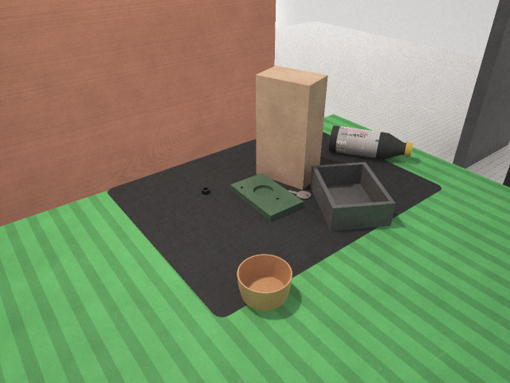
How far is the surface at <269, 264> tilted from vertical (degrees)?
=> 6
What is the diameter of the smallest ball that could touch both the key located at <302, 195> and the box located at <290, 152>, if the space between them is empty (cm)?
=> 0.6
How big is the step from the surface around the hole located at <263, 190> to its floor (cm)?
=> 0.7
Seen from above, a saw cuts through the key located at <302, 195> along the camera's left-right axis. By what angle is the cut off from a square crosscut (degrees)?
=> 62
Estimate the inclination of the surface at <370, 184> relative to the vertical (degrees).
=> 0
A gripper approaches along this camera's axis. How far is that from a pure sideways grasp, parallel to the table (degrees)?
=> 33
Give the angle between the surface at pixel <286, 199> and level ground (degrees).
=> 0
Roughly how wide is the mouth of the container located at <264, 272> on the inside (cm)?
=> 7.1
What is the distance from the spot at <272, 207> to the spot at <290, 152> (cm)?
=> 11.8
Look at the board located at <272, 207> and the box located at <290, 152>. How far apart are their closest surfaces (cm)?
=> 0.5
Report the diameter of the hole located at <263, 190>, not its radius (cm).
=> 3.8
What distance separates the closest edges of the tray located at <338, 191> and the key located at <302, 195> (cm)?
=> 0.6
